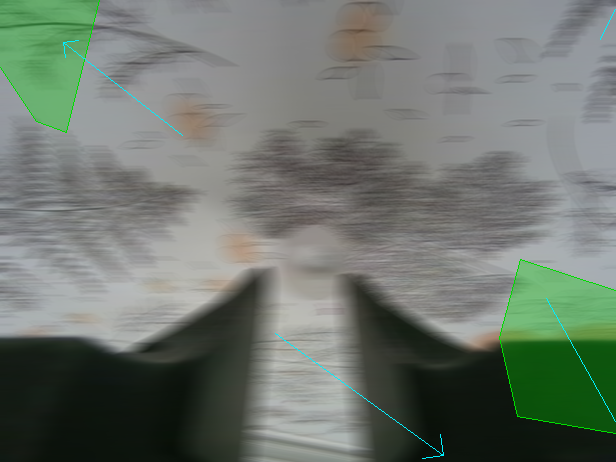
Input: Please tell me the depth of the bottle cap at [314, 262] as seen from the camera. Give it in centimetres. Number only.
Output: 16.4
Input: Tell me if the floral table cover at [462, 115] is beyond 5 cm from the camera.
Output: yes
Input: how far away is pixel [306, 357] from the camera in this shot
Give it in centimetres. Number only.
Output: 21.1
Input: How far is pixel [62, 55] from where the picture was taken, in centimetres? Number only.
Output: 12.2
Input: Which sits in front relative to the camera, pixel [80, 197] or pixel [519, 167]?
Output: pixel [519, 167]
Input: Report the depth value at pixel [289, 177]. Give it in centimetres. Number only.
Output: 14.3
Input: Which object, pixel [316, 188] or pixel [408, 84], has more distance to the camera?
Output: pixel [316, 188]
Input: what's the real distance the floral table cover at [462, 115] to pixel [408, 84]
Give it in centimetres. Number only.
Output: 2.1
